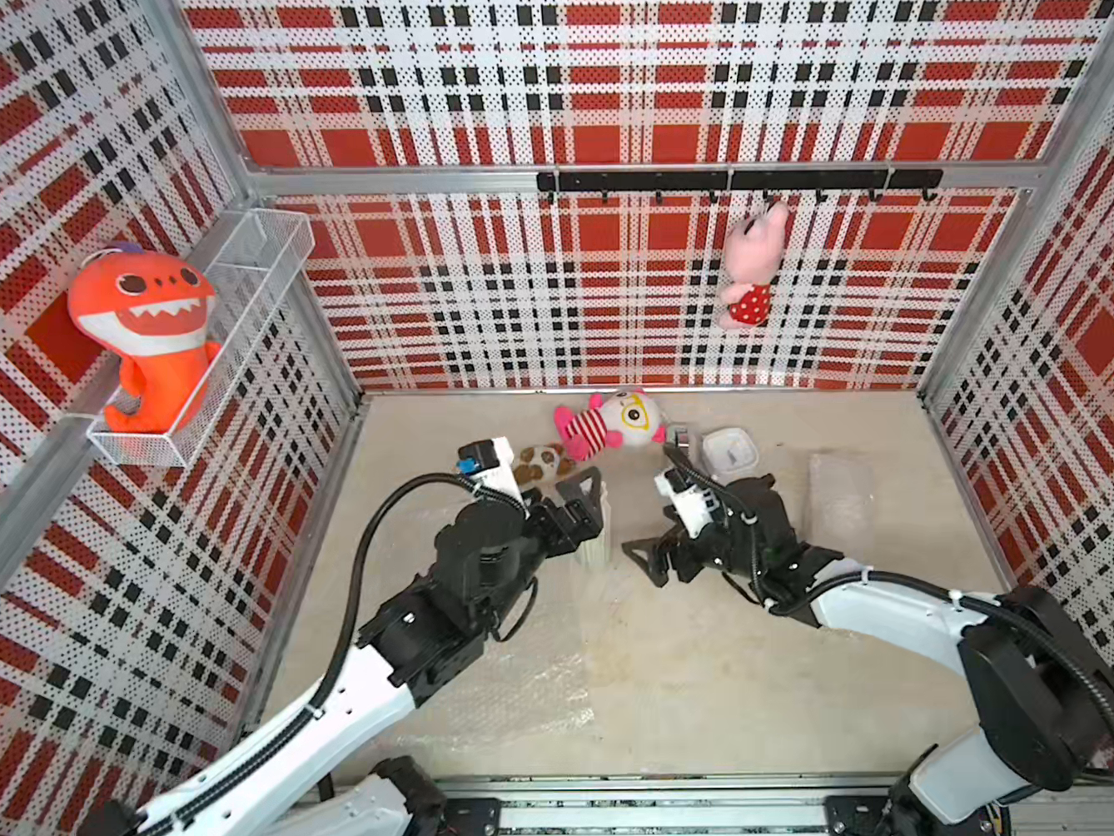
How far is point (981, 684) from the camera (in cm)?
46.4
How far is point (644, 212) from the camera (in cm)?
98.5
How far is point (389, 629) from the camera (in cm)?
51.3
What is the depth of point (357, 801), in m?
0.600
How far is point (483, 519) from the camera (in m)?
0.524
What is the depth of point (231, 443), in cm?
90.3
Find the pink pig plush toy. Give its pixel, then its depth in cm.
(754, 248), 92.6 cm
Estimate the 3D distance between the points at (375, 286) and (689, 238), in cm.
56.1
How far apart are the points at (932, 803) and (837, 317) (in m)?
0.822
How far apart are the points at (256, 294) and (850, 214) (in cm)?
88.2
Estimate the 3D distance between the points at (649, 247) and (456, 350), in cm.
44.1
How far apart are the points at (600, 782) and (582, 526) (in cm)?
40.8
